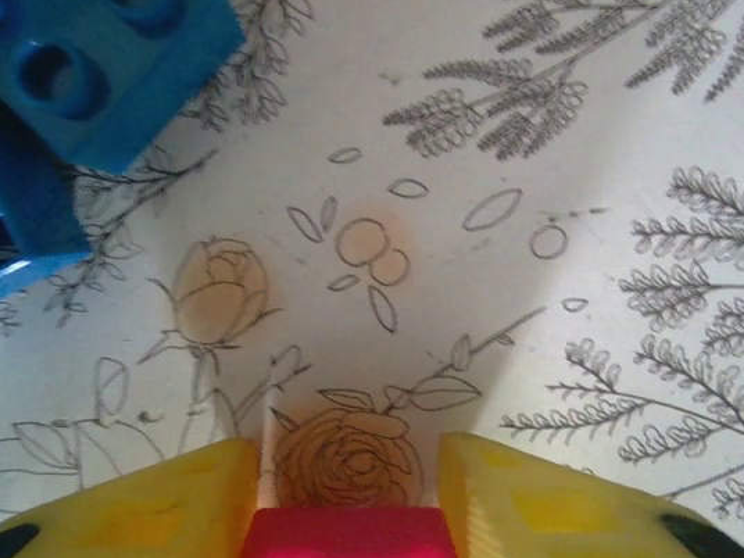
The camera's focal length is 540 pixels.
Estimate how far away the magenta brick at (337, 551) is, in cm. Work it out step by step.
True span ≈ 3.1 cm
Edges: (242, 551), (454, 551)
Span in pixels = 454 − 242 = 212 px
Distance = focal length × true span / span in pixels = 540 × 3.1 / 212 = 7.9 cm
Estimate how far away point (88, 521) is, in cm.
6.7
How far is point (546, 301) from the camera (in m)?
0.094
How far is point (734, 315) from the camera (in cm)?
9.4
